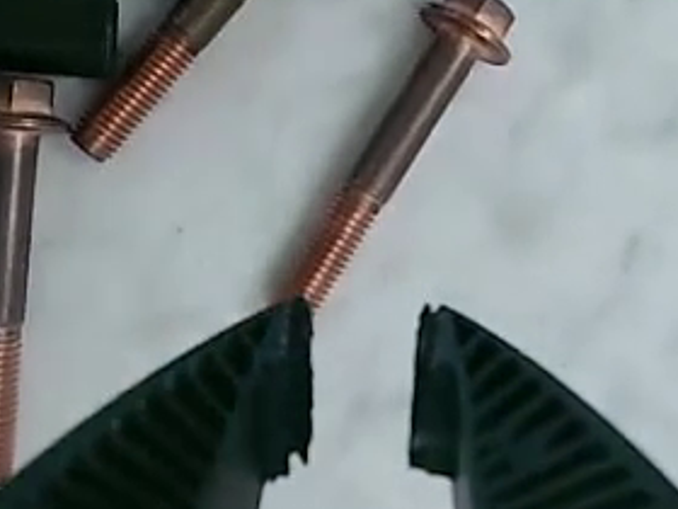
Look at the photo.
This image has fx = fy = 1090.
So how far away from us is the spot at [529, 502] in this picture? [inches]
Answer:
3.9in
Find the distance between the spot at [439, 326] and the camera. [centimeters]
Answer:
13.0cm
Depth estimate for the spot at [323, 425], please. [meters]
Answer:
0.213m
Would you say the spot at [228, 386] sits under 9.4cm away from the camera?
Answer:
no
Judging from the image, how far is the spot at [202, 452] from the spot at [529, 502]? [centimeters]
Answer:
3.2cm
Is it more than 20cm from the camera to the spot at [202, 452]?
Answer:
no
